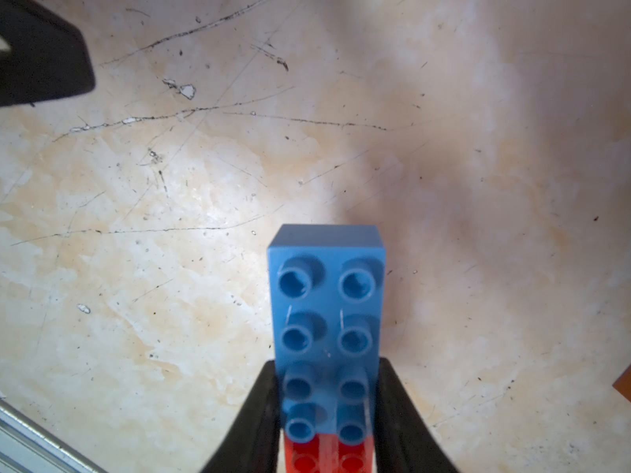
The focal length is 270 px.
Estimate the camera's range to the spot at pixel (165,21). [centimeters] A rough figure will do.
roughly 12 centimeters
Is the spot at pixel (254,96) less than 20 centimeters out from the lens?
yes
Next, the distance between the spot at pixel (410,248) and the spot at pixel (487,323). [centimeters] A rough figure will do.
roughly 7 centimeters
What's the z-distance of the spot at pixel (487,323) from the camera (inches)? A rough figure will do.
roughly 6 inches
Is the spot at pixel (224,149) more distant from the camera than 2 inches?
yes
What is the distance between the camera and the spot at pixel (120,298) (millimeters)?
roughly 166 millimeters
